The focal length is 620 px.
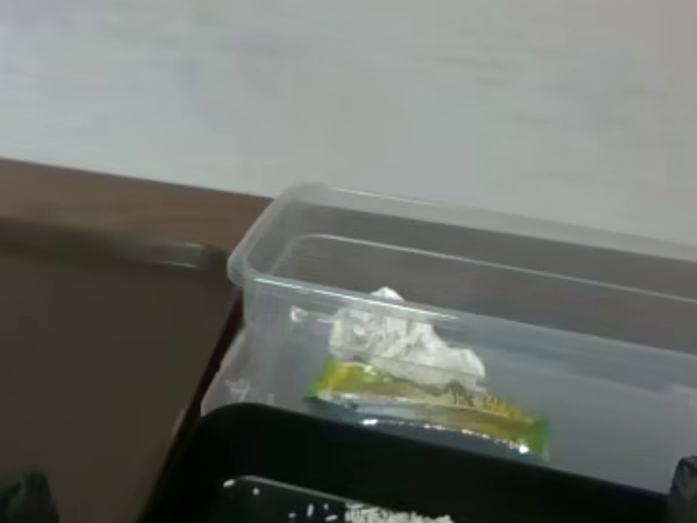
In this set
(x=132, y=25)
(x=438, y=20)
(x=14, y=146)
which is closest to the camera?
(x=438, y=20)

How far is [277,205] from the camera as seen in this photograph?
0.36m

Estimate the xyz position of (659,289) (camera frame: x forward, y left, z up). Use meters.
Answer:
(0.371, -0.187, -0.017)

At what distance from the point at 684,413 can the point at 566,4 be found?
331 mm

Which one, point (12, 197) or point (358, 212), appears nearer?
point (358, 212)

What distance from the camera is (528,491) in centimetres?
27.9

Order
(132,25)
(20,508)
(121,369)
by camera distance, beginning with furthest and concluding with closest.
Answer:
1. (132,25)
2. (121,369)
3. (20,508)

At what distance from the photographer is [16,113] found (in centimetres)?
62.3

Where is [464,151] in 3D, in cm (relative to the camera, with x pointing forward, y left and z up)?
(57.5, -10.7, 10.0)

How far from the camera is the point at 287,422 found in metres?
0.29

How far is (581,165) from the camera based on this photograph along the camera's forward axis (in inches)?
22.24

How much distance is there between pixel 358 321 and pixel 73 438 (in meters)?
0.16

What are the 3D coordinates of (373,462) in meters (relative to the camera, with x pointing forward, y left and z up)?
(0.292, -0.012, -0.097)

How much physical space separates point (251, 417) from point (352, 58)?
0.37m

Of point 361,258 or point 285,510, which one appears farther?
point 361,258

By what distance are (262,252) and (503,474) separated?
169mm

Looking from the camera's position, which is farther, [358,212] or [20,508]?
[358,212]

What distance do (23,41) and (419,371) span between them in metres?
0.50

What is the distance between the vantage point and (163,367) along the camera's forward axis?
0.38m

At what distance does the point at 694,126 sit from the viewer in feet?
1.76

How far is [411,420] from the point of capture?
329mm

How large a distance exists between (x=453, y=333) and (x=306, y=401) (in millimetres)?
92

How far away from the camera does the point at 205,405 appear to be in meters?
0.33
